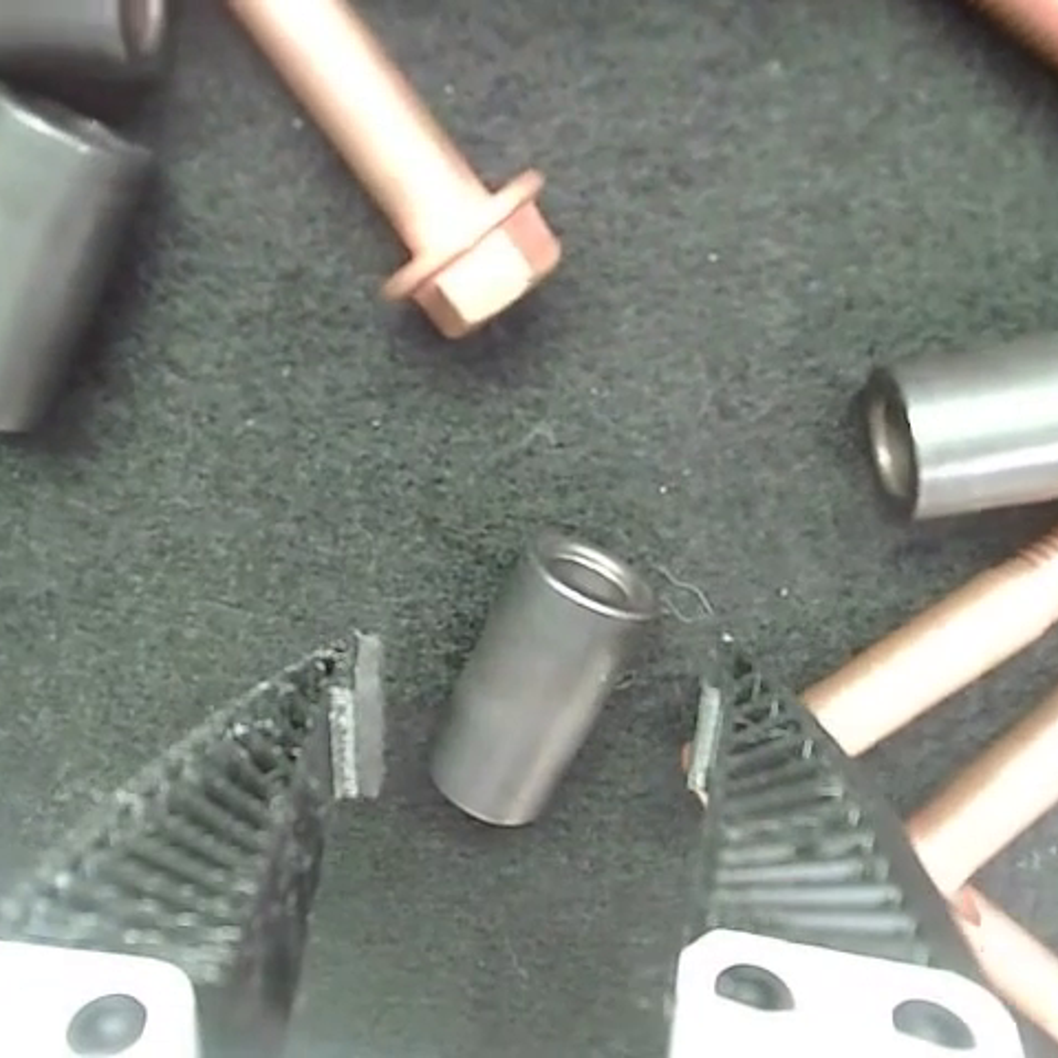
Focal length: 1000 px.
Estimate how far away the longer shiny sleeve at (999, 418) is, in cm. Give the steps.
Physical size: about 1.8 cm
Endpoints: (989, 349), (1012, 503)
Apparent size = sqrt((1012 - 989)^2 + (503 - 349)^2) = 156 px
Distance = focal length * physical size / apparent size = 1000 * 1.8 / 156 = 11.5 cm
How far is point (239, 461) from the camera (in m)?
0.14
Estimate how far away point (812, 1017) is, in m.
0.07
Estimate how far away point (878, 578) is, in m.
0.13
